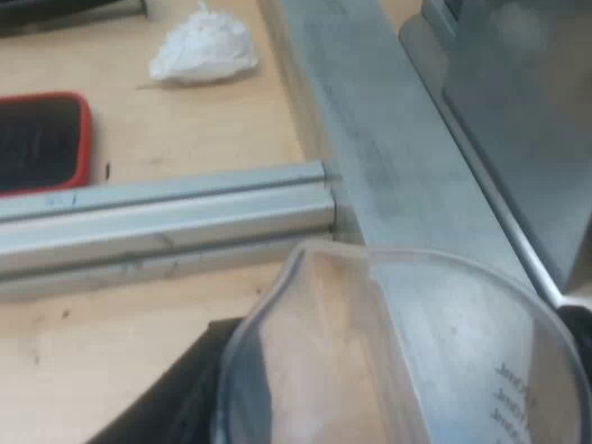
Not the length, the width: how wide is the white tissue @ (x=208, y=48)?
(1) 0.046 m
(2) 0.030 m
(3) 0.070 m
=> (1)
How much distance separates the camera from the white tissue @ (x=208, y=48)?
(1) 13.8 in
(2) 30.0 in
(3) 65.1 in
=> (1)
